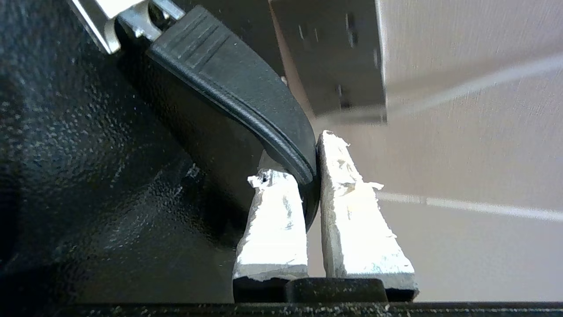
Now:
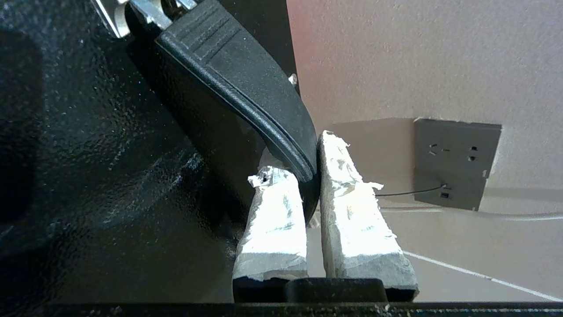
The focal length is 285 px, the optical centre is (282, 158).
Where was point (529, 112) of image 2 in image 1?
out of view
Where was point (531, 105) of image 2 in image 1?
out of view
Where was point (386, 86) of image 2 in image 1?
out of view
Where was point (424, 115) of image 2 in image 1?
out of view
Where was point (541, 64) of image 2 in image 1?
out of view
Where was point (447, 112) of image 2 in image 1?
out of view
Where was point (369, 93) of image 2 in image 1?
out of view
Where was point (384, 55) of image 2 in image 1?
out of view
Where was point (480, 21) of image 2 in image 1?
out of view
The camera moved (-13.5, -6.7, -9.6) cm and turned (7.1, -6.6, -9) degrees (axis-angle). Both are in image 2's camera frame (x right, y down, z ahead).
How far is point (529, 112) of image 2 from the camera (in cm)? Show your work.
Match in image 1: out of view, so can't triangulate
Depth ~ 29.1 cm
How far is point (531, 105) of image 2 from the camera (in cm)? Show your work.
Match in image 1: out of view, so can't triangulate
Depth ~ 28.6 cm
